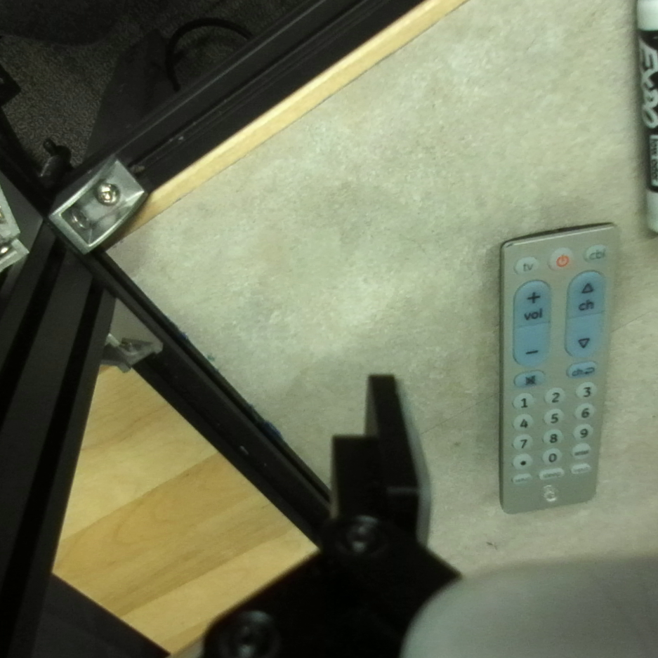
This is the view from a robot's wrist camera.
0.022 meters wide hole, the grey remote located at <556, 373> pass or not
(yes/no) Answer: No.
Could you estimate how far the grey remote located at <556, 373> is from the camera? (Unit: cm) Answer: 33.7 centimeters.
